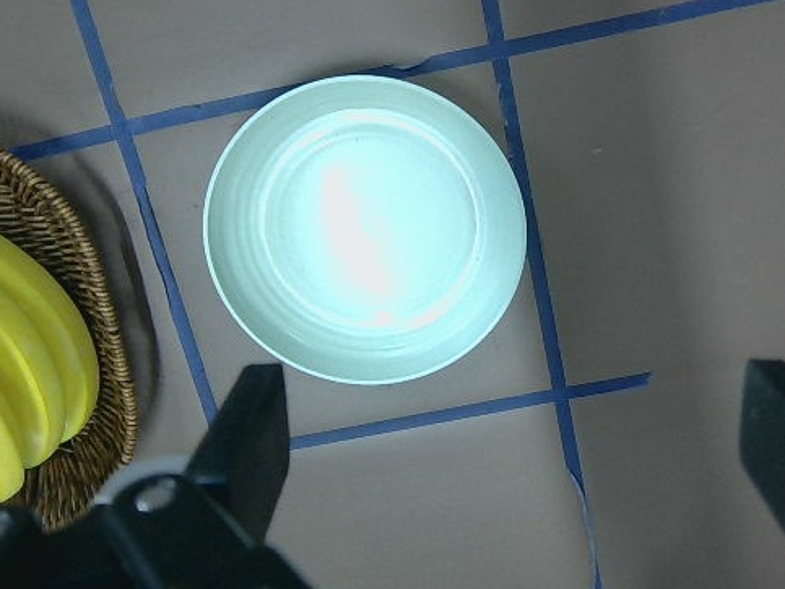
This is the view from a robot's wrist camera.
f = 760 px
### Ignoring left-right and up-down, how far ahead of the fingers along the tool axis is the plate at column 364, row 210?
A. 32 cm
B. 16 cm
A

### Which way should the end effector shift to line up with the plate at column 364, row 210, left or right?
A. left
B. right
A

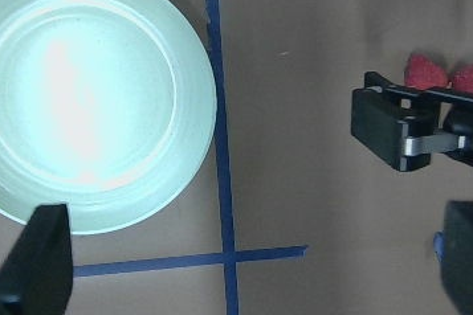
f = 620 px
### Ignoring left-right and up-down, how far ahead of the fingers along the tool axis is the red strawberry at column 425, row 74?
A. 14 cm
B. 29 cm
B

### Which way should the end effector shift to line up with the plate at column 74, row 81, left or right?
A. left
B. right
A

